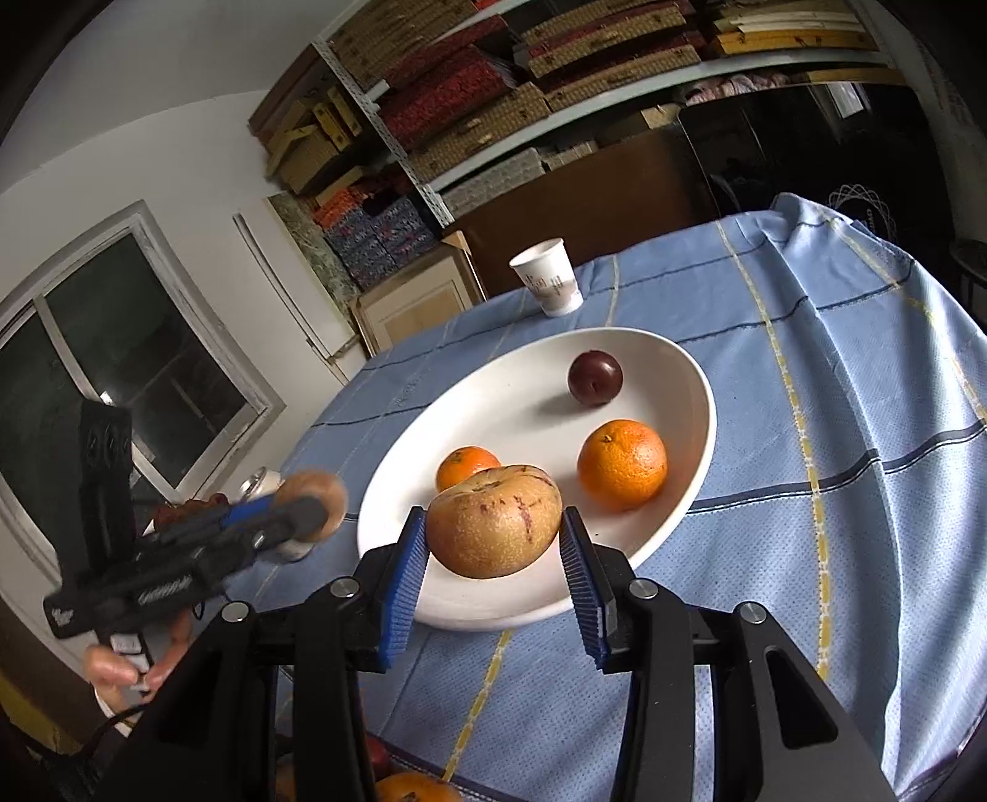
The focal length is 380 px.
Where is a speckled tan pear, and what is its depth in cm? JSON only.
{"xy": [493, 521], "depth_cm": 11.1}
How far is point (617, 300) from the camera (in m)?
0.42
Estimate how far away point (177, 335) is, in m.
1.10
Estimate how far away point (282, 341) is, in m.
1.42
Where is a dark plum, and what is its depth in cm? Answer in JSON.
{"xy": [594, 376], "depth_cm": 26.2}
